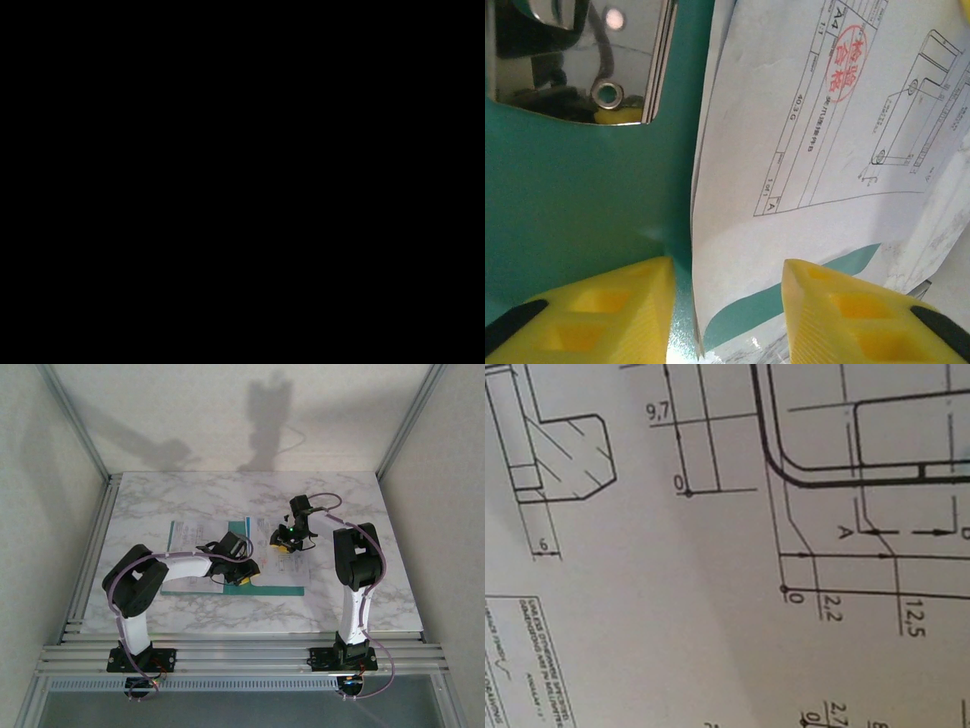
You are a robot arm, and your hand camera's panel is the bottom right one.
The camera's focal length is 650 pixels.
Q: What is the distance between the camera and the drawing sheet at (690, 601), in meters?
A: Roughly 0.086 m
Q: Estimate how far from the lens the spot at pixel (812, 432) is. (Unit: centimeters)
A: Roughly 7.0 cm
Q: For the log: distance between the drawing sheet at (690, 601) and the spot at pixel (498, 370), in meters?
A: Roughly 0.041 m
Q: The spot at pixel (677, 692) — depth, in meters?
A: Roughly 0.093 m
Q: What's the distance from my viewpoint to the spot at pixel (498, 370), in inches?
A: Roughly 3.5 in
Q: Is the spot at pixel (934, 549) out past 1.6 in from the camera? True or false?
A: True
